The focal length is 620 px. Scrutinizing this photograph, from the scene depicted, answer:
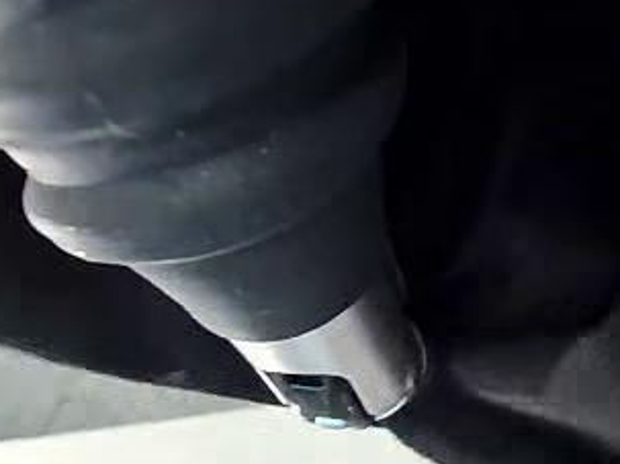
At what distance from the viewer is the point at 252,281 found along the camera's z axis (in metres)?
0.067

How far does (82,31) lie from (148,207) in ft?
0.058

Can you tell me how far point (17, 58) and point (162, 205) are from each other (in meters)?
0.016

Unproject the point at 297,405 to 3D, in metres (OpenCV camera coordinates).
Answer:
(-0.002, 0.024, 0.085)

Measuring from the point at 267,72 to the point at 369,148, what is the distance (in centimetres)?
1.3

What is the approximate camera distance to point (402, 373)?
8.4cm

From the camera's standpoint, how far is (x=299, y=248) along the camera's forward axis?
0.064 metres

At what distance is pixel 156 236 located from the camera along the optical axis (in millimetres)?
59

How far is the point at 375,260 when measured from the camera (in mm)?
70

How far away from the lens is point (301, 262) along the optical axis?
0.066 m

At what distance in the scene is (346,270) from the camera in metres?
0.068

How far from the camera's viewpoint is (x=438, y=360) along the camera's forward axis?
0.286 ft

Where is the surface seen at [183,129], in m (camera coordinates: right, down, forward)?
(-0.010, -0.008, 0.051)

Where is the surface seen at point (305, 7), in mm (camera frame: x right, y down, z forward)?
(0, -17, 49)

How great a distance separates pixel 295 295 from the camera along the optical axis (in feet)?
0.227
